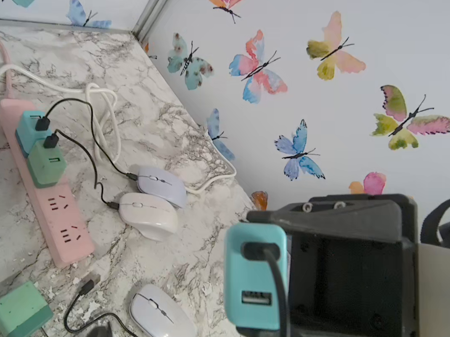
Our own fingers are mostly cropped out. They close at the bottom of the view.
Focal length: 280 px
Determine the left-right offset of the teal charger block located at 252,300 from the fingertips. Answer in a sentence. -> That's 25 millimetres right.
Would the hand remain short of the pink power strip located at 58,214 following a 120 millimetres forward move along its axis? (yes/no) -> Yes.
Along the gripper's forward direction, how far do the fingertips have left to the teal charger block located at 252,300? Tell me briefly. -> Roughly 19 millimetres ahead of the tips.
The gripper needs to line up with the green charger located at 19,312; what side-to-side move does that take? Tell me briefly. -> Around 171 millimetres left.
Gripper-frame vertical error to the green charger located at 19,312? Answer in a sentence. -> It's 153 millimetres down in the gripper's frame.
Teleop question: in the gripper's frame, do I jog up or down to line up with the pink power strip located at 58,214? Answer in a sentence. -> The gripper should go down.
